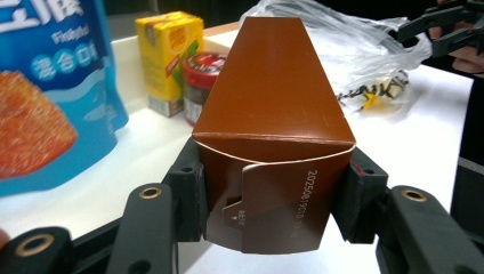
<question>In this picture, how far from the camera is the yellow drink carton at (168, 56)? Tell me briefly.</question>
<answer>Depth: 26.5cm.</answer>
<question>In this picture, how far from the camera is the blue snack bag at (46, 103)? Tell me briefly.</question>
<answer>Depth: 17.9cm.</answer>
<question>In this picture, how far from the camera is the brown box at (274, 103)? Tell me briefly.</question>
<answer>Depth: 9.2cm.</answer>
